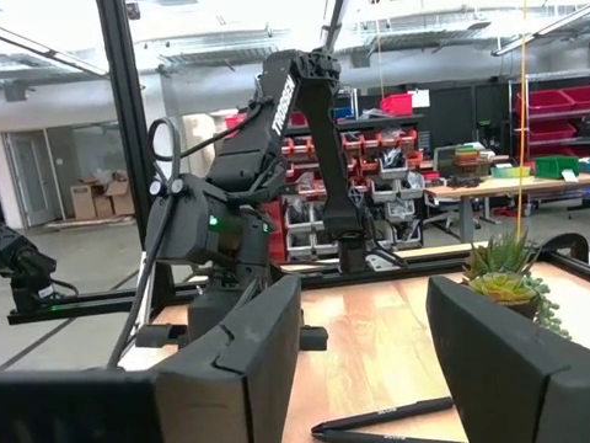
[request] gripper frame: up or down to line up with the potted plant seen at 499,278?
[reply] down
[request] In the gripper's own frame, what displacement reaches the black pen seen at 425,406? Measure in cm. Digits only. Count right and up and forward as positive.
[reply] [+8.4, -23.9, +19.6]
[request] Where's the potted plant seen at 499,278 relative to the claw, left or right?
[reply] right
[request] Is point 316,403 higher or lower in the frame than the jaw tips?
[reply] lower
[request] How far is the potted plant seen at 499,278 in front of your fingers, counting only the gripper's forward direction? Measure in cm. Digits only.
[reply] 32.9
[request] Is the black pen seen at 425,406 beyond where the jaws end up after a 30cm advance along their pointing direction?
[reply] no
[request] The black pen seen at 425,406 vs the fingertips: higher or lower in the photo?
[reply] lower
